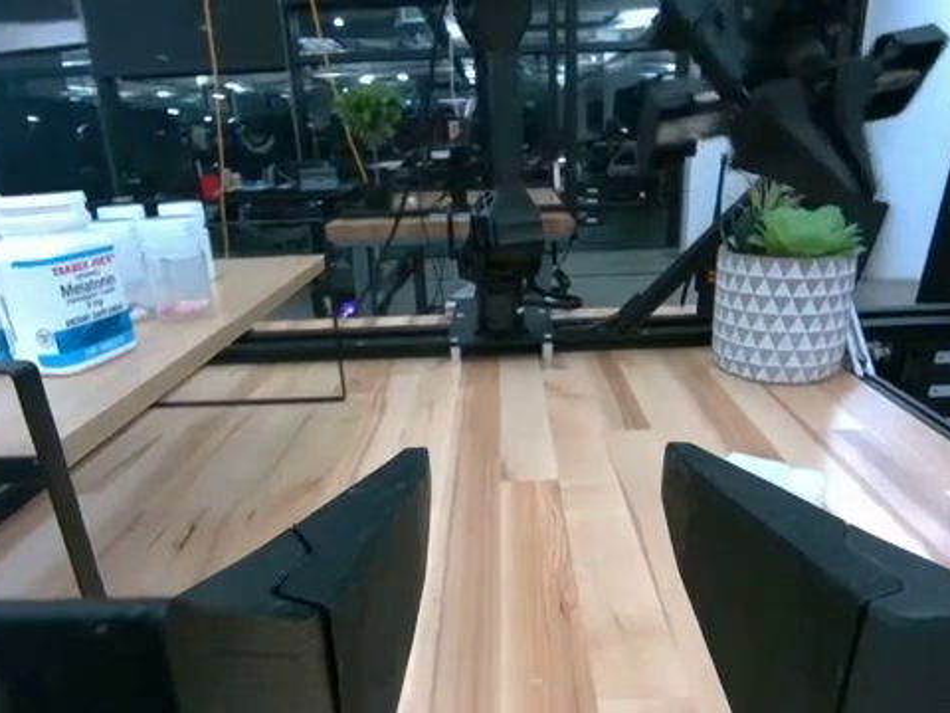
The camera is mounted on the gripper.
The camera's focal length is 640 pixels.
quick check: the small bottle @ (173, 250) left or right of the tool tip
left

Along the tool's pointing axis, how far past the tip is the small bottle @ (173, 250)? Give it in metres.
0.294

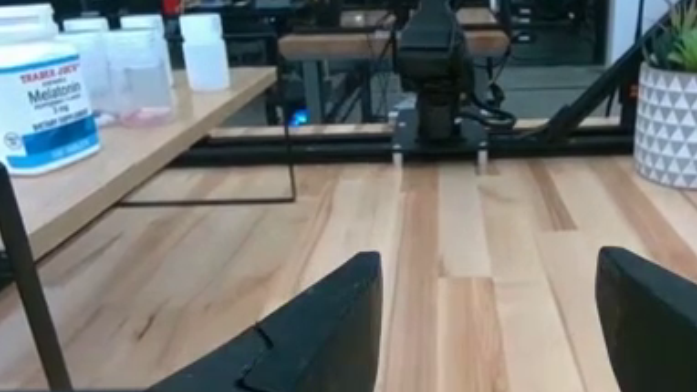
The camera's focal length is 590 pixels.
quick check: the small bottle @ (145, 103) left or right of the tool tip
left

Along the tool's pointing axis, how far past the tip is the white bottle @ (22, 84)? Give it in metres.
0.189

